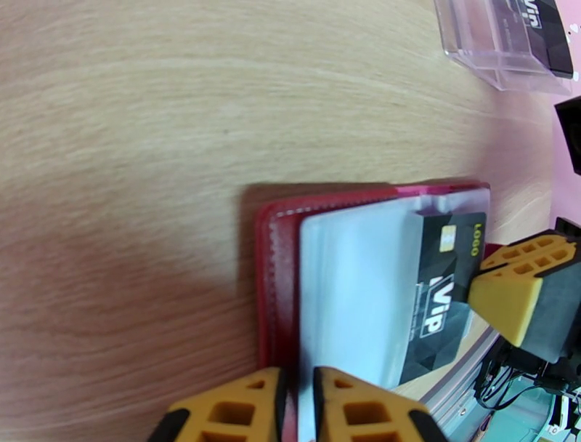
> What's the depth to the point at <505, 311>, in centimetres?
About 11.0 centimetres.
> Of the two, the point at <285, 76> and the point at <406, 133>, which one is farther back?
I think the point at <406, 133>.
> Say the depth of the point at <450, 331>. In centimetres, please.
Close to 13.3 centimetres.
